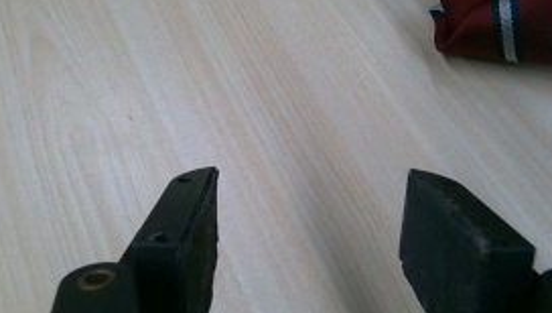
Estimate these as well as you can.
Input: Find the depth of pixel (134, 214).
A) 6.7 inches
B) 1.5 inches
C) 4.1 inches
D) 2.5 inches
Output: A)
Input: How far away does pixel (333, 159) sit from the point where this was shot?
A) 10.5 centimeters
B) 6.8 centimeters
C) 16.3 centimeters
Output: C)
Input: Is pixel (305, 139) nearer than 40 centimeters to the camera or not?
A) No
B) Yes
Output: B)
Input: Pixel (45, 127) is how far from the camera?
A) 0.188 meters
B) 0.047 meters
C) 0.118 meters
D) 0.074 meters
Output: A)
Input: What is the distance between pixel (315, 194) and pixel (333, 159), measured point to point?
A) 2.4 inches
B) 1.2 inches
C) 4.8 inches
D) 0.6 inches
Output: D)
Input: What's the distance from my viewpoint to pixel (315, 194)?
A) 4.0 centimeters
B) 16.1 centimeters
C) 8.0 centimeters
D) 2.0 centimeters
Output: B)
